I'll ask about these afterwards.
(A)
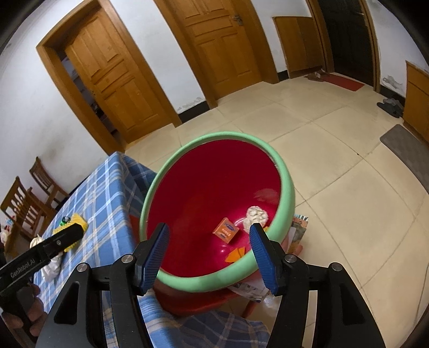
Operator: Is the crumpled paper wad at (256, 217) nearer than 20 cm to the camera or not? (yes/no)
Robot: No.
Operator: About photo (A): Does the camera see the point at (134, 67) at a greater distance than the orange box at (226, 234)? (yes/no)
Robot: Yes.
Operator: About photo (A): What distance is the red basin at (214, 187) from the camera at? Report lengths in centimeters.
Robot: About 36.6 cm.
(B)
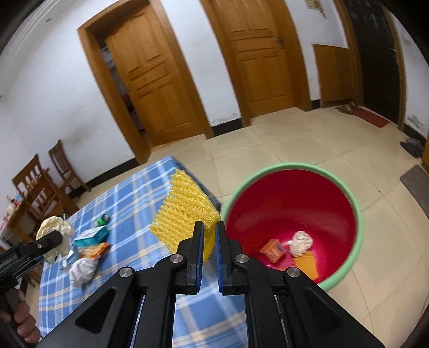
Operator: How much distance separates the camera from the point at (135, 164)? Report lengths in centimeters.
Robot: About 194.7 cm.
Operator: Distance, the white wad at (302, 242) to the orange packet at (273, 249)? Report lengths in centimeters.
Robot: About 8.0 cm.
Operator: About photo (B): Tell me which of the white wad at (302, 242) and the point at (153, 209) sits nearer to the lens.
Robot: The point at (153, 209).
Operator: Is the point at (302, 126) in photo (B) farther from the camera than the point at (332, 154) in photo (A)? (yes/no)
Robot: Yes.
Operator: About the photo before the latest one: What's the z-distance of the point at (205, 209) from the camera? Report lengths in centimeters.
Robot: About 39.3 cm.
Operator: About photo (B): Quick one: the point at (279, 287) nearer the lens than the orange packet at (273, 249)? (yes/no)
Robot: Yes.
